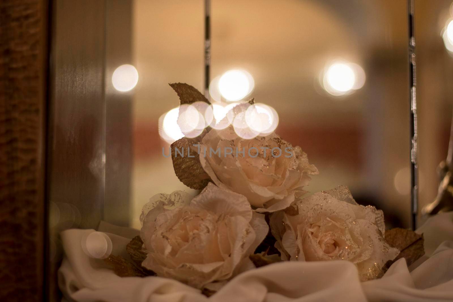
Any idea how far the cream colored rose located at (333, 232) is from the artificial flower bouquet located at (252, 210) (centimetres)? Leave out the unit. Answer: 6.3
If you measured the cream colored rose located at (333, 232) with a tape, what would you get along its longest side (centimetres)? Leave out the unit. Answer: 10.1
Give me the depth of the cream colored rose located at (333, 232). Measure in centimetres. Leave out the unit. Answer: 39.1
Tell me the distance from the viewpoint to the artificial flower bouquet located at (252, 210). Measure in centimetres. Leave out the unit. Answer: 39.1
